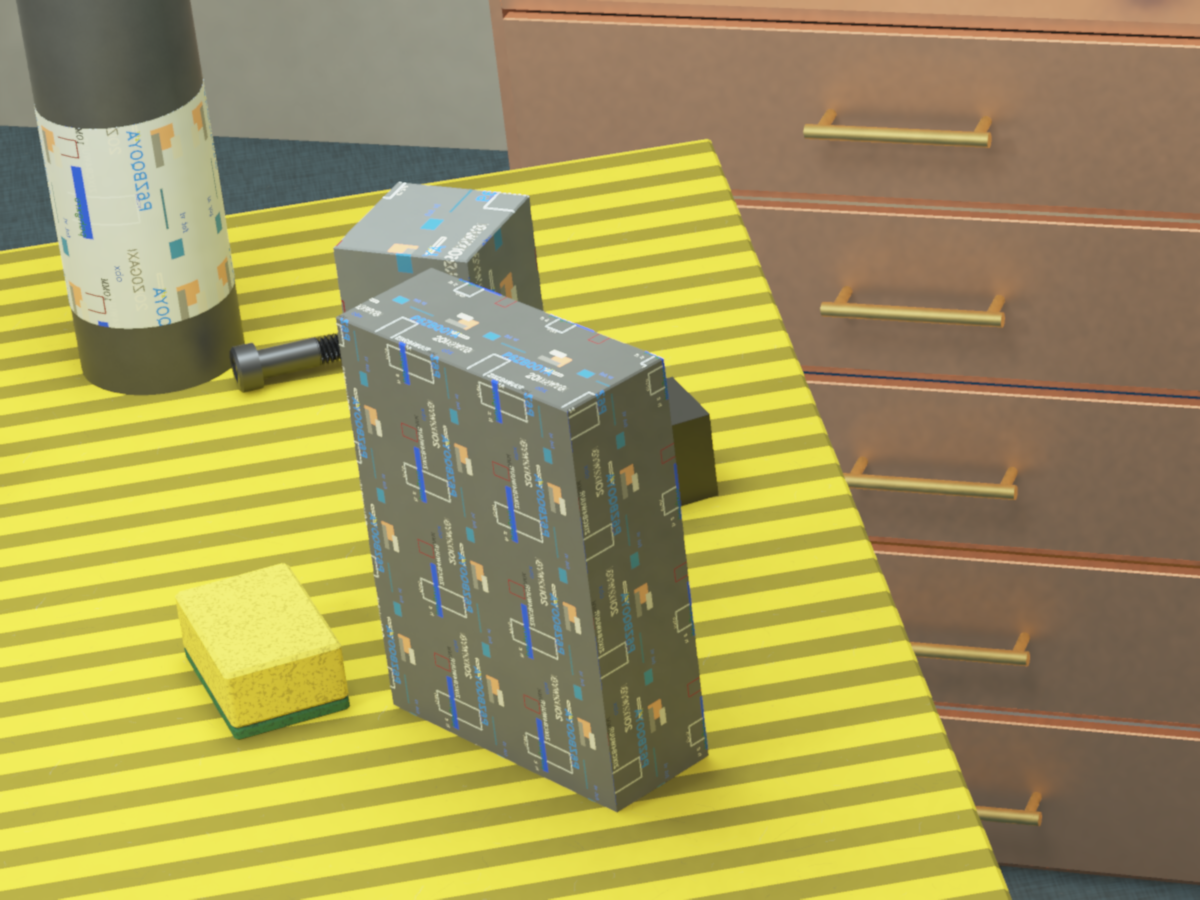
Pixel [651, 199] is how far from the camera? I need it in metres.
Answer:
Its depth is about 2.70m.
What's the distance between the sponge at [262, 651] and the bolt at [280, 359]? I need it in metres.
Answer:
Around 0.33m.
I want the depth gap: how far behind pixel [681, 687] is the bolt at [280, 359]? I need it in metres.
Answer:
By about 0.38m.
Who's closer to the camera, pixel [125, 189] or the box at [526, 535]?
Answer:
It looks like the box at [526, 535] is nearer.
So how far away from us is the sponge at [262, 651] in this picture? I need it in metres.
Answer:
2.25m.
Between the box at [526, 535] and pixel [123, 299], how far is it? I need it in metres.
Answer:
I'd say 0.48m.
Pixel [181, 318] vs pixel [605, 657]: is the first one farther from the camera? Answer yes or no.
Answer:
yes
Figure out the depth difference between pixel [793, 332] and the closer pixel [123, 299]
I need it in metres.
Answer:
1.05m farther.
